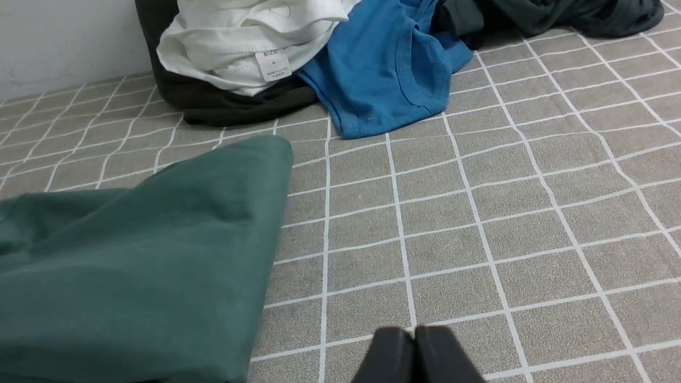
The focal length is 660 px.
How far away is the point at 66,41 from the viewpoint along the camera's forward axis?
77.9cm

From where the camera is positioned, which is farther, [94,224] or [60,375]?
[94,224]

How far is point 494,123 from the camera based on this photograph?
0.502m

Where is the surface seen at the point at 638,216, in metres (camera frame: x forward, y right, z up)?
(0.370, 0.172, -0.014)

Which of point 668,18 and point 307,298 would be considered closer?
point 307,298

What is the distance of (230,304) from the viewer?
13.25 inches

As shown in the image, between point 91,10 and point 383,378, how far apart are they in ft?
2.480

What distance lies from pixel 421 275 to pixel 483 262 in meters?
0.036

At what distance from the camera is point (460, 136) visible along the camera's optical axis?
0.495 metres

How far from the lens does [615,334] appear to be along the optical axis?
30.2cm

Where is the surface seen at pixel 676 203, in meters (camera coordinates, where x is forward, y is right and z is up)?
(0.371, 0.195, -0.007)

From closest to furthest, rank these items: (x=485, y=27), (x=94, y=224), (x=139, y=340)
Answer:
(x=139, y=340) < (x=94, y=224) < (x=485, y=27)

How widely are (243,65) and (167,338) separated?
33.1cm

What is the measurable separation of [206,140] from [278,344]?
0.924 ft

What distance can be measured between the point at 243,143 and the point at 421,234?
141mm

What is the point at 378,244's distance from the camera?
15.94 inches

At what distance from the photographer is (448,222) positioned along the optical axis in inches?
15.98

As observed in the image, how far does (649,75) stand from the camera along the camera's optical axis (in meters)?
0.512

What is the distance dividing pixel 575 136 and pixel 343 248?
0.188 metres

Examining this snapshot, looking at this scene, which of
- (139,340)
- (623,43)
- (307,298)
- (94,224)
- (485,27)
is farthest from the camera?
(485,27)

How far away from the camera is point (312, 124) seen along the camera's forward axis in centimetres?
56.9

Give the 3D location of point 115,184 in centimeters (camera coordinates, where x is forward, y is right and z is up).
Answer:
(55.2, -18.1, 0.6)
